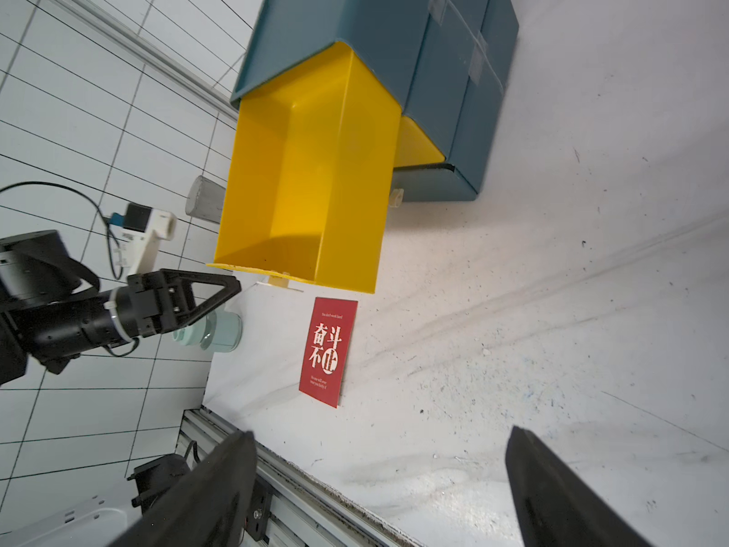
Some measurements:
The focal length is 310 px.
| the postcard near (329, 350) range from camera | 0.459 m |
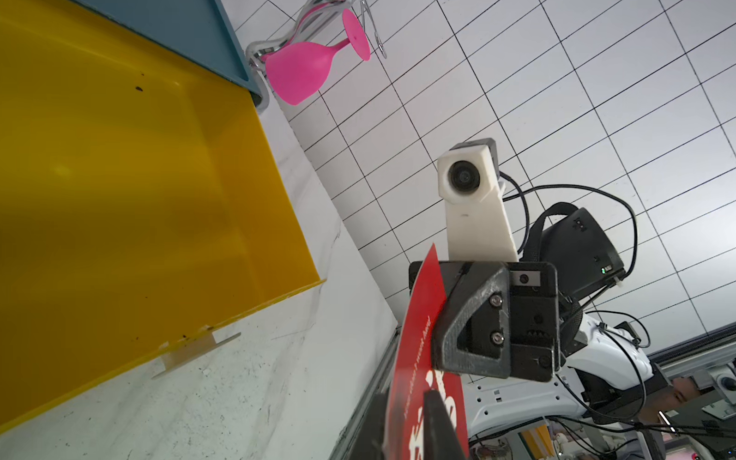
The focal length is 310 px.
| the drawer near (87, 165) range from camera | 0.188 m |
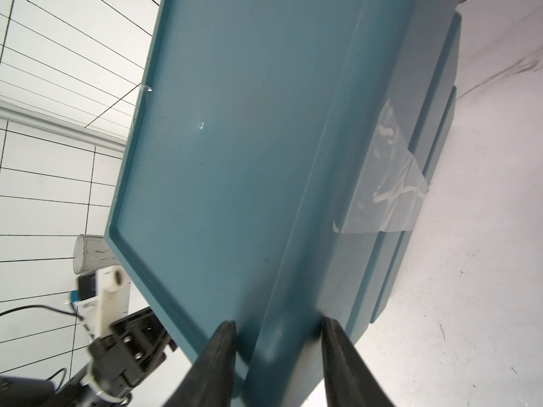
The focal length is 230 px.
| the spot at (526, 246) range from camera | 0.195 m |
